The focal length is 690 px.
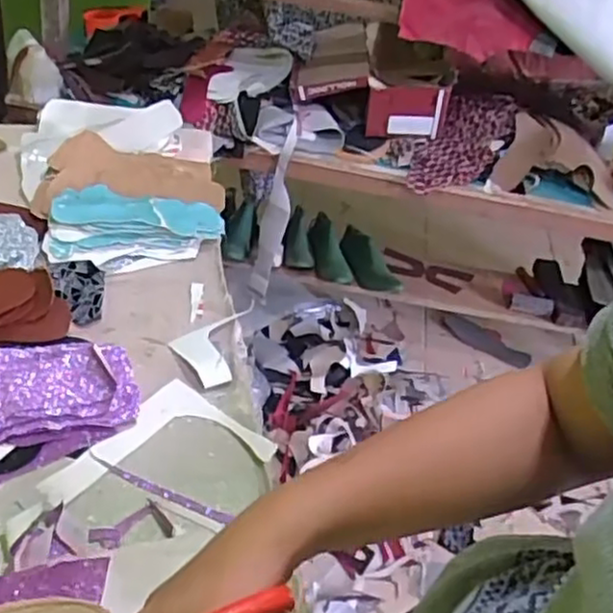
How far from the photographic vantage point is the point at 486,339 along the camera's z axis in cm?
192.7

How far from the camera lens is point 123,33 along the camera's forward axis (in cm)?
130.0

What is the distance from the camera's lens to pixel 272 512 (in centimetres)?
38.1

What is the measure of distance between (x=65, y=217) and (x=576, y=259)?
1983 millimetres

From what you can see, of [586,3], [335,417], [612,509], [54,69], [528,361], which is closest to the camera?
[612,509]

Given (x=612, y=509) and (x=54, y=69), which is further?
(x=54, y=69)

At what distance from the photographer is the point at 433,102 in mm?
1288

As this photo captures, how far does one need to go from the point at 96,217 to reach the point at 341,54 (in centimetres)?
83.7

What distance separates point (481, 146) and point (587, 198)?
210mm

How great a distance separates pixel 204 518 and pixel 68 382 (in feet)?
0.545

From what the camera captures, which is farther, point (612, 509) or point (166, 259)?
point (166, 259)

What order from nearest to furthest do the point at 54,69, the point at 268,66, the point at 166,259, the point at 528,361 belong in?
the point at 166,259 < the point at 54,69 < the point at 268,66 < the point at 528,361

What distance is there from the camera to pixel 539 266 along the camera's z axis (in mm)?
1792

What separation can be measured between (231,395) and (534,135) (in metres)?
0.937

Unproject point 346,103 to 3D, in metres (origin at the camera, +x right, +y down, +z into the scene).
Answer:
(0.076, -0.402, 1.331)

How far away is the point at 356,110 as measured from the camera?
136.1cm

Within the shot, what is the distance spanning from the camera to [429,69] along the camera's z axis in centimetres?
137.8

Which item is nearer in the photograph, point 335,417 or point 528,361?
point 335,417

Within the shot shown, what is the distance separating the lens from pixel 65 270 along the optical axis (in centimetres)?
73.4

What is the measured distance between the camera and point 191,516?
22.40 inches

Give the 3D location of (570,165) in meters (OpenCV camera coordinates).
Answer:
(0.485, -0.270, 1.319)

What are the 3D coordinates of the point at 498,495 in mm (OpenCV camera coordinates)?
(107, 105, 422)

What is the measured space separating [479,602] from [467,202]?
93.7cm
